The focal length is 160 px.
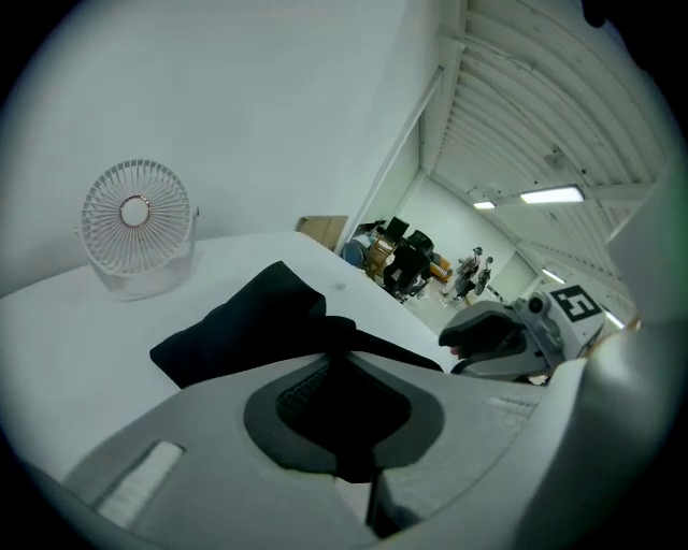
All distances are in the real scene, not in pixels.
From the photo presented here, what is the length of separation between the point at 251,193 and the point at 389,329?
0.56 meters

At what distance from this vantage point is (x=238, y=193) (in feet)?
1.36

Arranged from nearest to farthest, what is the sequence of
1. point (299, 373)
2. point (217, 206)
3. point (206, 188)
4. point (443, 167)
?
point (299, 373)
point (206, 188)
point (217, 206)
point (443, 167)

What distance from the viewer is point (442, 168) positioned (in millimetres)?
3241

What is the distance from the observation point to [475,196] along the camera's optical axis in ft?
10.80

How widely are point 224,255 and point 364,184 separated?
1.20 meters

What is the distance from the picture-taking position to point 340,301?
34.4 centimetres

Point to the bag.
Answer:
(248, 321)

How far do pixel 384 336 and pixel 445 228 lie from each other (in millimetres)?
4893

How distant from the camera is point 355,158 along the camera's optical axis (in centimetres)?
84.2

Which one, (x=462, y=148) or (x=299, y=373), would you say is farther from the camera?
(x=462, y=148)

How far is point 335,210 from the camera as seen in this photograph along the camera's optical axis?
3.485 ft

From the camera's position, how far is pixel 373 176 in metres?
1.23

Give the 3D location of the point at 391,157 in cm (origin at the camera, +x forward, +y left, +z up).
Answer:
(121.1, -44.3, 101.3)

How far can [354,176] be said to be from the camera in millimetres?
978

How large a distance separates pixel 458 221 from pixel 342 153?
15.271 ft

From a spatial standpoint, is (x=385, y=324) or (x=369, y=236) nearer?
(x=385, y=324)

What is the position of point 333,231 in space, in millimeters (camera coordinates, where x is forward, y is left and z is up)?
(1213, 56, 317)
